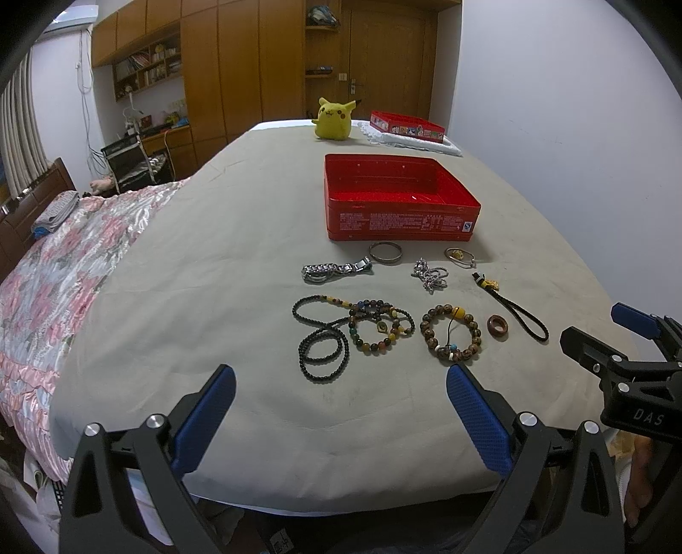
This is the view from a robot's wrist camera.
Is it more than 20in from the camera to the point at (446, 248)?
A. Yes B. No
B

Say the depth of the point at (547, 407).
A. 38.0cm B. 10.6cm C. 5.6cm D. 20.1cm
D

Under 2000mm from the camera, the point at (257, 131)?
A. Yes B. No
A

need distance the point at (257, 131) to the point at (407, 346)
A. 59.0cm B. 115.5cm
B

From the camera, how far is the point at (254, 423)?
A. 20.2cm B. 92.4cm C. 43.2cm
A

